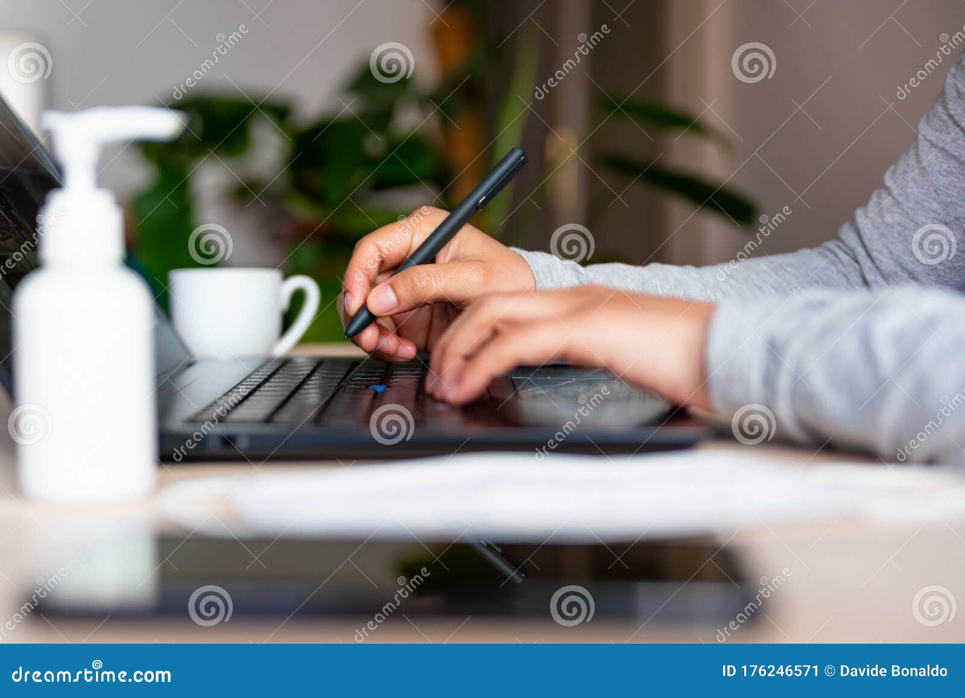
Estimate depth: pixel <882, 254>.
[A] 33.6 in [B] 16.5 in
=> [A]
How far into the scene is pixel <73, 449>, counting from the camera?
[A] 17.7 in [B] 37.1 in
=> [A]
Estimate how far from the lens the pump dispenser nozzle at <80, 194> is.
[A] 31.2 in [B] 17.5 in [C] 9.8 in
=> [B]
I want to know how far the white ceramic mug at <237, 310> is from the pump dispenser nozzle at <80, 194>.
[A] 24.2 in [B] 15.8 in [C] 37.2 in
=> [B]
